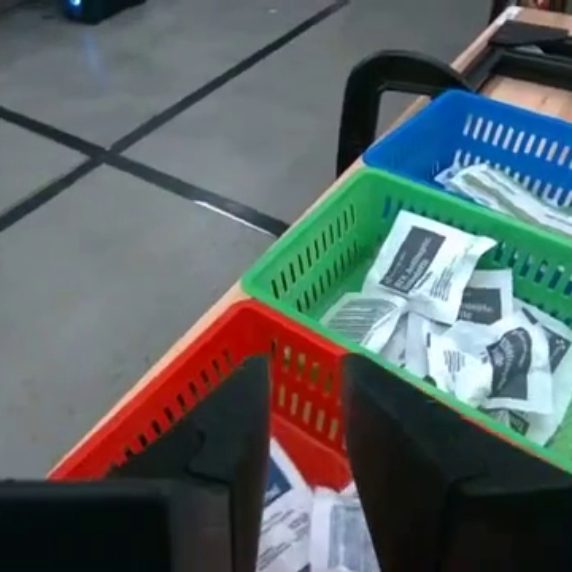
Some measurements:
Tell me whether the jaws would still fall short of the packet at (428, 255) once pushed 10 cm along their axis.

yes

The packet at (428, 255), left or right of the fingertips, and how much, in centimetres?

7.5 cm right

